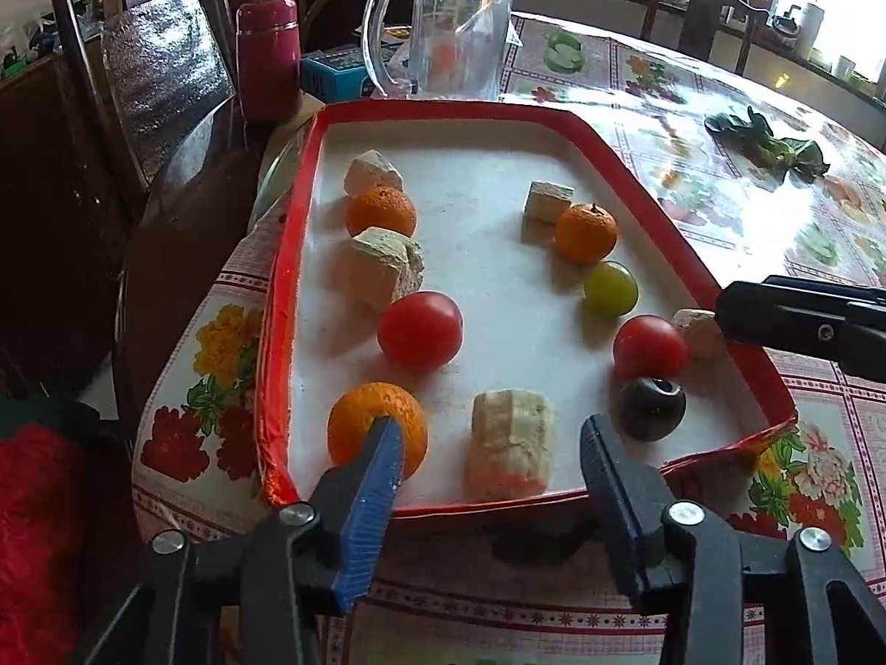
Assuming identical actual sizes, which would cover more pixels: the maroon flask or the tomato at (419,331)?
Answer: the tomato
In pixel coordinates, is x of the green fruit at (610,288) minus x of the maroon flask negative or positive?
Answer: positive
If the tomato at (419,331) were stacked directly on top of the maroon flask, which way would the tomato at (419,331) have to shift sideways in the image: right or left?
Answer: left
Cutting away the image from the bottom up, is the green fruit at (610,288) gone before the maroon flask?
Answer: yes
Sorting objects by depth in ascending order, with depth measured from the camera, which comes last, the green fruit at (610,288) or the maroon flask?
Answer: the maroon flask
